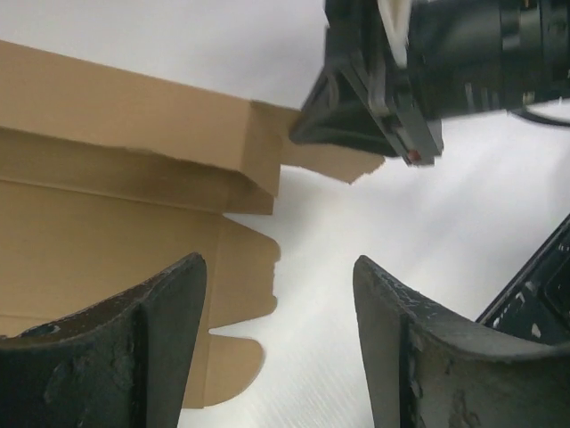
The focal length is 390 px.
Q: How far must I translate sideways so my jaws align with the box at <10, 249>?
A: Left by 187 mm.
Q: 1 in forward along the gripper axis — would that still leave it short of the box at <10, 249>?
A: Yes.
